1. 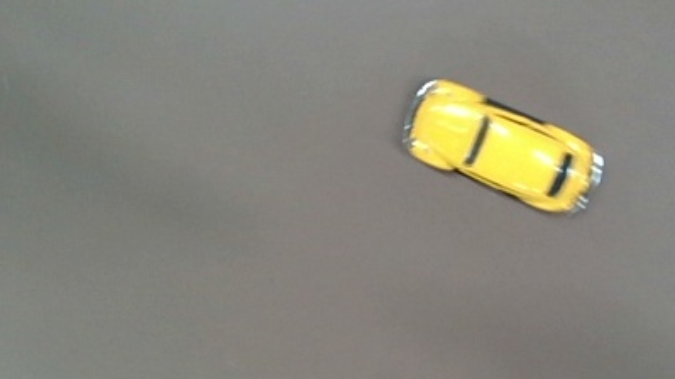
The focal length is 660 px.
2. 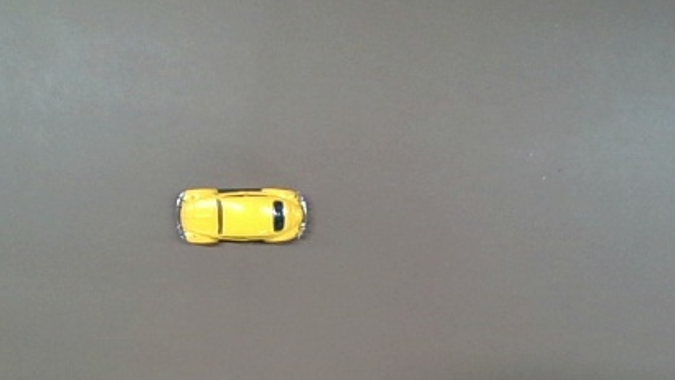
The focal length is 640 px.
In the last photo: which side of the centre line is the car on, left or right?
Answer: Left.
